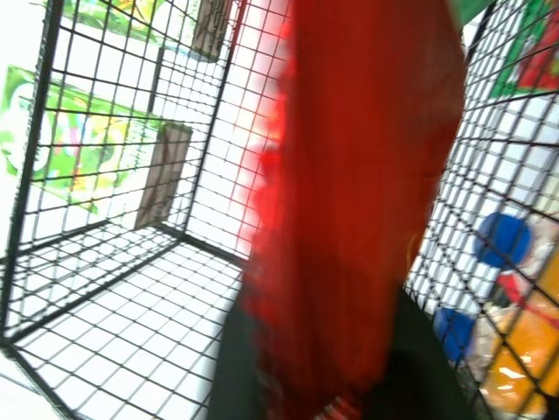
What's the depth to the spot at (388, 379) in millimeters? Tell me briefly. From where the picture was taken, the spot at (388, 379) is about 59 mm away.
distance from camera to the spot at (225, 325) in millimeters? Tell me briefly. The estimated depth of the spot at (225, 325) from the camera is 64 mm.
What's the z-distance of the spot at (408, 339) from the camera in millimeters? Tell me briefly. From where the picture was taken, the spot at (408, 339) is about 62 mm away.
Distance between the spot at (225, 325) and the spot at (408, 339) please
(in millimeters) Tell me briefly. Measured in 3D, the distance from the spot at (225, 325) to the spot at (408, 339) is 33 mm.
